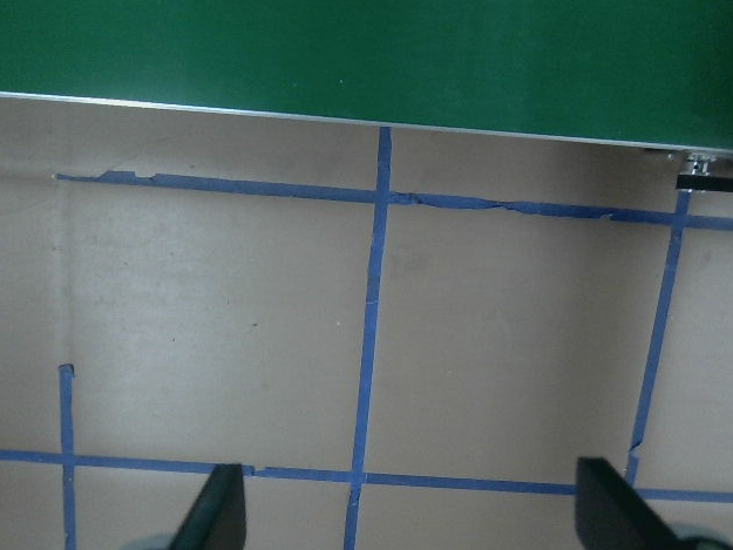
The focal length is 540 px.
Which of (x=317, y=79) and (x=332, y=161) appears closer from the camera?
(x=317, y=79)

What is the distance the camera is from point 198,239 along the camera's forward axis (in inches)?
16.91

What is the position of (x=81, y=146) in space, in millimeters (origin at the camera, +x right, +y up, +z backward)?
(-218, 99, -414)

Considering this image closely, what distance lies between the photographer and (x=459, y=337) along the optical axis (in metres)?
0.448

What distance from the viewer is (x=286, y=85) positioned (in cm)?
33.9

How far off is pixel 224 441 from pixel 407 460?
0.157 m

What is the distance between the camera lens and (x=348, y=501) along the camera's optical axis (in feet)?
1.557

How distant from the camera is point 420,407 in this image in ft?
1.507

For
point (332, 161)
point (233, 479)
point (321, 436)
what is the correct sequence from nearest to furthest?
1. point (233, 479)
2. point (332, 161)
3. point (321, 436)

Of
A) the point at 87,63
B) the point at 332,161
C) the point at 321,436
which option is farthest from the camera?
the point at 321,436

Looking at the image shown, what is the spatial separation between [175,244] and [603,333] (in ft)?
1.169

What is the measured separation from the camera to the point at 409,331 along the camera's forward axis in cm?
44.7

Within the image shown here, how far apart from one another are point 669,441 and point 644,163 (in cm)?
24.1

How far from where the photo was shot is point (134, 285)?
435 millimetres

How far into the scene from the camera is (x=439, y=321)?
1.462 ft

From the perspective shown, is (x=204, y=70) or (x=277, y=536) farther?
(x=277, y=536)

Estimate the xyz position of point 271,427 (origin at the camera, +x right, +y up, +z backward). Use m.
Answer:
(-0.081, -0.129, -0.461)

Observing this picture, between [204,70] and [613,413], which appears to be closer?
[204,70]

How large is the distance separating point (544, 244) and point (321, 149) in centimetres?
19.2

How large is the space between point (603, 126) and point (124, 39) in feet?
1.001

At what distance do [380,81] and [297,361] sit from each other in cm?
23.2

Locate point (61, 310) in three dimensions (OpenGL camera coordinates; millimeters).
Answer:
(-246, -28, -438)

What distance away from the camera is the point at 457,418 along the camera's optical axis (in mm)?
462
